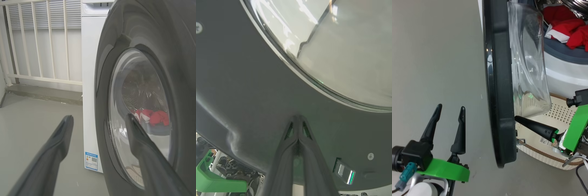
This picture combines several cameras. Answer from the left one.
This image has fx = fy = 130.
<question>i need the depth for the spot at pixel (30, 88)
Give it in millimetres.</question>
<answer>1861 millimetres</answer>
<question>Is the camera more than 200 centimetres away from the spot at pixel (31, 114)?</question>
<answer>nope</answer>
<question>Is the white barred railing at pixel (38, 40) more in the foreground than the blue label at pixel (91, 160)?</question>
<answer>nope</answer>
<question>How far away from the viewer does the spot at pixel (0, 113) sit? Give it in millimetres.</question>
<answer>1355 millimetres</answer>
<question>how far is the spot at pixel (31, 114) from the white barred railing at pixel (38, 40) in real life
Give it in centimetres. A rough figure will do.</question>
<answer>81 centimetres</answer>
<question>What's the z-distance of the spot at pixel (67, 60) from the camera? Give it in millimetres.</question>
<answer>1480 millimetres</answer>
